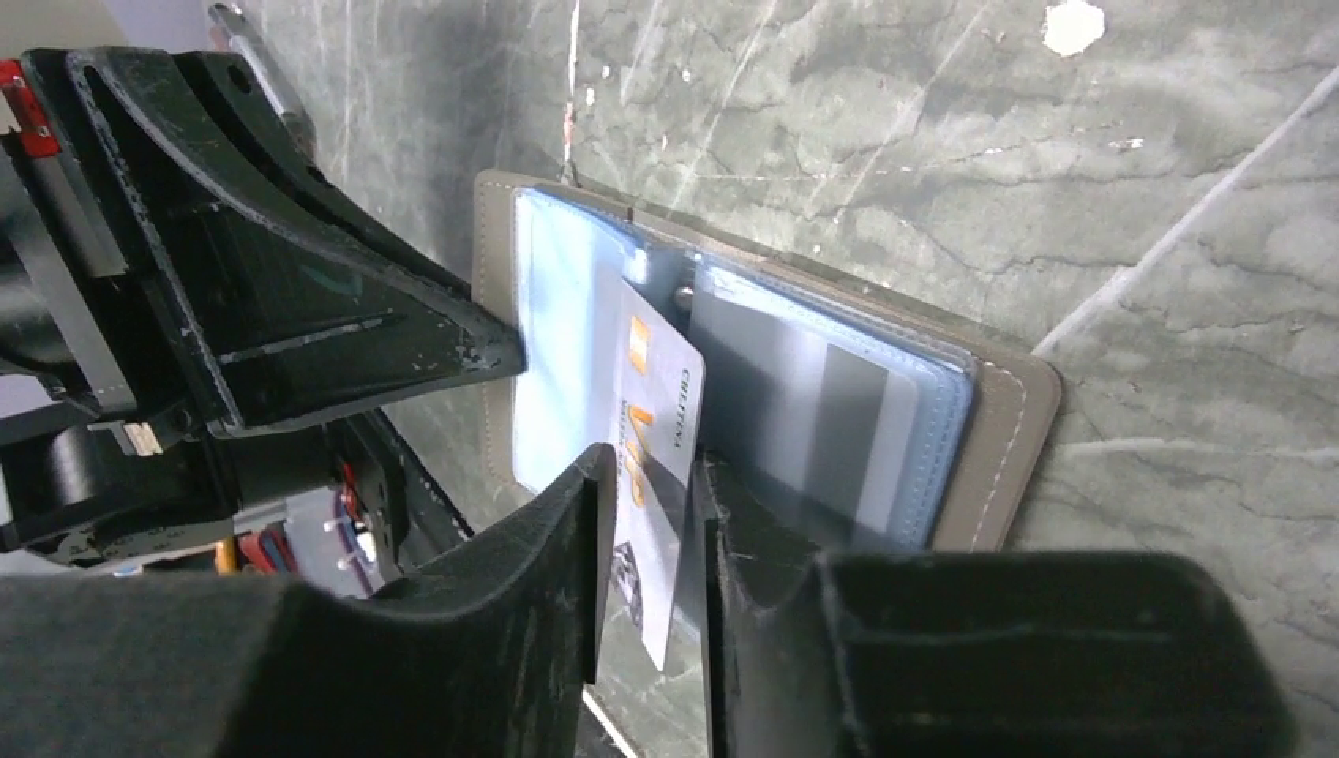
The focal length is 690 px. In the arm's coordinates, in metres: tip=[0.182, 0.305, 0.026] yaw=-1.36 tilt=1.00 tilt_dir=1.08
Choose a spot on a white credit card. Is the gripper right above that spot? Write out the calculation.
White credit card: pixel (657, 362)
Where the gripper would land: (664, 458)
Offset right in the picture ≈ -0.002 m
Offset up in the picture ≈ 0.022 m
Picture right, in the arm's axes = (cos(yaw), sin(yaw)) = (cos(-1.36), sin(-1.36)) = (0.209, -0.978)
Picture up, in the arm's axes = (-sin(yaw), cos(yaw)) = (0.978, 0.209)
Move = offset right · picture right + offset up · picture up = -0.002 · (0.209, -0.978) + 0.022 · (0.978, 0.209) = (0.021, 0.007) m
New position = tip + move = (0.182, 0.305) + (0.021, 0.007) = (0.203, 0.312) m
Distance to move = √(0.021² + 0.007²) = 0.022 m
Lined up (within 0.02 m)? 0.022 ≥ 0.02, so no
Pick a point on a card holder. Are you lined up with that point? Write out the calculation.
Card holder: pixel (1016, 387)
Where the gripper would land: (664, 458)
Offset right in the picture ≈ 0.066 m
Offset up in the picture ≈ 0.029 m
Picture right, in the arm's axes = (cos(yaw), sin(yaw)) = (cos(-1.36), sin(-1.36)) = (0.209, -0.978)
Picture up, in the arm's axes = (-sin(yaw), cos(yaw)) = (0.978, 0.209)
Move = offset right · picture right + offset up · picture up = 0.066 · (0.209, -0.978) + 0.029 · (0.978, 0.209) = (0.042, -0.058) m
New position = tip + move = (0.182, 0.305) + (0.042, -0.058) = (0.224, 0.247) m
Distance to move = √(0.042² + (-0.058)²) = 0.072 m
Lined up (within 0.02 m)? 0.072 ≥ 0.02, so no
